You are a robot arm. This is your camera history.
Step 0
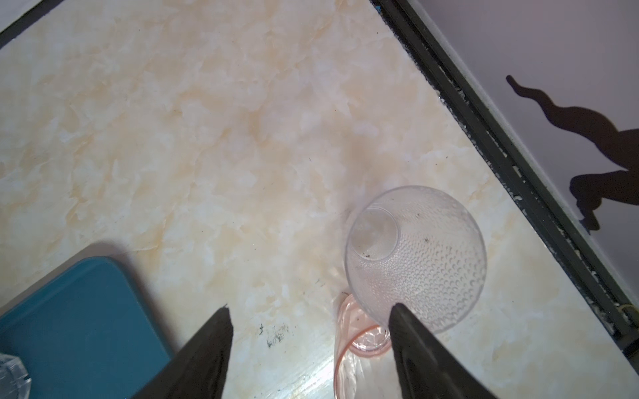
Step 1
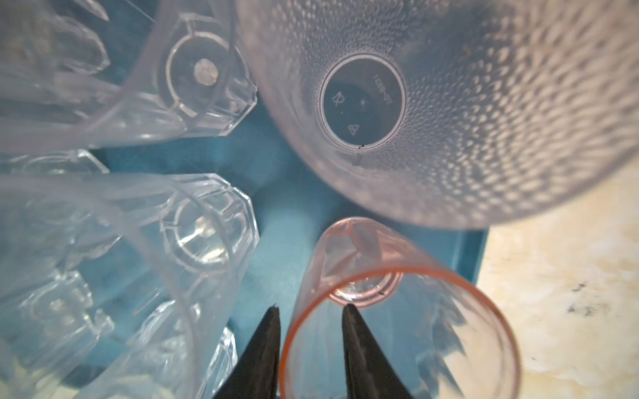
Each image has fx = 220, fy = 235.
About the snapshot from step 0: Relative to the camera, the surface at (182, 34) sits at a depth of 237 millimeters.
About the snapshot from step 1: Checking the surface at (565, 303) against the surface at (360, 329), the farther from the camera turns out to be the surface at (565, 303).
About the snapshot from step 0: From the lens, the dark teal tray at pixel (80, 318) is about 222 millimeters away.
